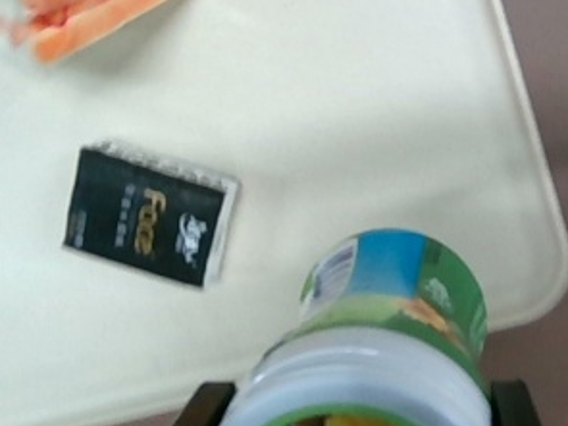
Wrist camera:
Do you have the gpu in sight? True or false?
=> false
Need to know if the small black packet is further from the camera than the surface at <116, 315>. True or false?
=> false
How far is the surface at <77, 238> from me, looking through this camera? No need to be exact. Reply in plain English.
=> In this image, the depth of the surface at <77, 238> is roughly 38 centimetres.
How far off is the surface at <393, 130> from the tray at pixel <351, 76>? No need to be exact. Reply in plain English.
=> The straight-line distance between the tray at pixel <351, 76> and the surface at <393, 130> is 3 centimetres.
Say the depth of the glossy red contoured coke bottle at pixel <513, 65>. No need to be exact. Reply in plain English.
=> The camera can't see the glossy red contoured coke bottle from here.
